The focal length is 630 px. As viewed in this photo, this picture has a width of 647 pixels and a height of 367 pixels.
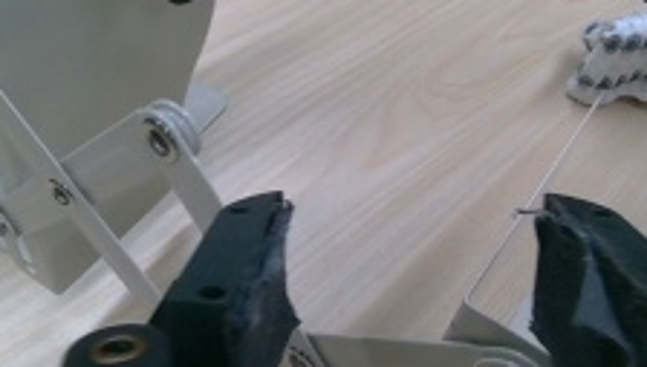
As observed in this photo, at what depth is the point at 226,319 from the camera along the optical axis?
0.074 m

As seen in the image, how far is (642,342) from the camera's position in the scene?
0.073 meters

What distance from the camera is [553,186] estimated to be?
1.108 feet

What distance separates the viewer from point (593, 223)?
0.308ft

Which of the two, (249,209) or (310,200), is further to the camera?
(310,200)

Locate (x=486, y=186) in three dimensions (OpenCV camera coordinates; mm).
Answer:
(88, 2, 332)

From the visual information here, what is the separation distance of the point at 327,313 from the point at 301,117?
4.85 inches

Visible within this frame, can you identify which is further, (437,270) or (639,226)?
(639,226)

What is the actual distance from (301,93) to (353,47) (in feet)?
0.188

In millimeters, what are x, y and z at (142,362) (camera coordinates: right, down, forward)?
(-19, 19, 67)

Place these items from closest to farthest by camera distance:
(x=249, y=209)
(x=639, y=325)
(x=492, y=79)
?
(x=639, y=325), (x=249, y=209), (x=492, y=79)

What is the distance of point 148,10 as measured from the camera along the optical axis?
8.36 inches

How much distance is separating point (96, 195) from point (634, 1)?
1.515ft

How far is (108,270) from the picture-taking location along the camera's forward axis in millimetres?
276

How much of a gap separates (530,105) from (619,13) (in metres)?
0.150

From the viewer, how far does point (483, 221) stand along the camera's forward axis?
31.6 cm

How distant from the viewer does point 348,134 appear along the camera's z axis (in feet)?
1.140

